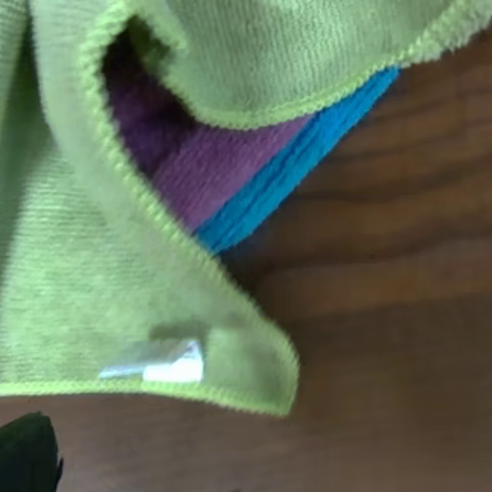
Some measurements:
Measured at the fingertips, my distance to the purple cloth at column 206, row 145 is 92 mm.
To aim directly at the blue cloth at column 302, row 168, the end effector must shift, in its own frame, up.
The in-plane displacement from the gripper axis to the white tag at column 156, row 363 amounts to 43 mm left and 22 mm down.
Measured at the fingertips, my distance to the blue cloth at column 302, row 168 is 102 mm.
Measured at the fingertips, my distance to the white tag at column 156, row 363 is 77 mm.
